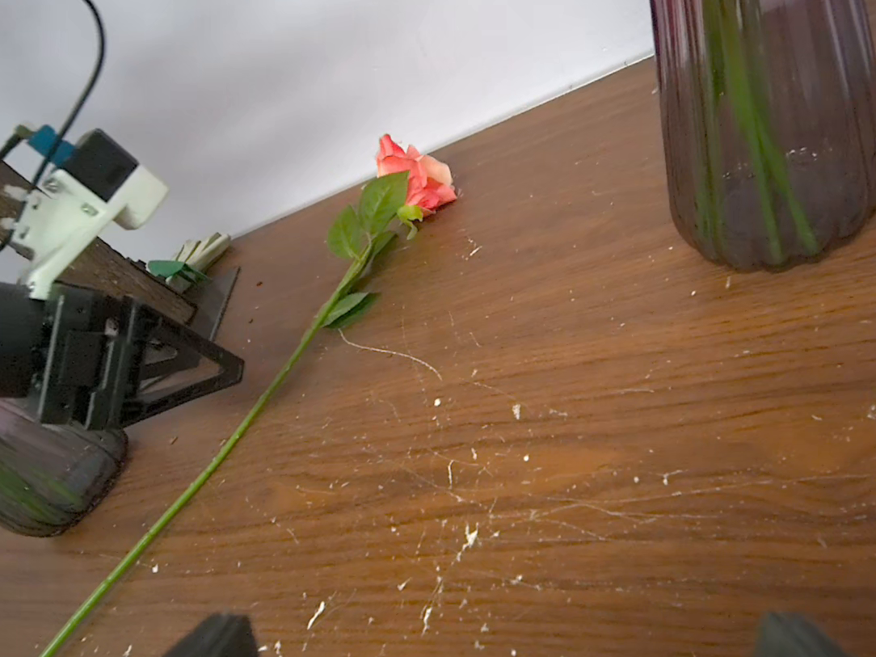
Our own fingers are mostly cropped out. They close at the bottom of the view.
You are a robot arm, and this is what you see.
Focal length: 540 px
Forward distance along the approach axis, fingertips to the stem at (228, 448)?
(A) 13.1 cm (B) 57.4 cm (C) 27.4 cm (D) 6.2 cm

(C) 27.4 cm

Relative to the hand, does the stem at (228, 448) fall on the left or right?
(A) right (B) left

(B) left

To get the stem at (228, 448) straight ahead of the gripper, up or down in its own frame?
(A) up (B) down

(B) down

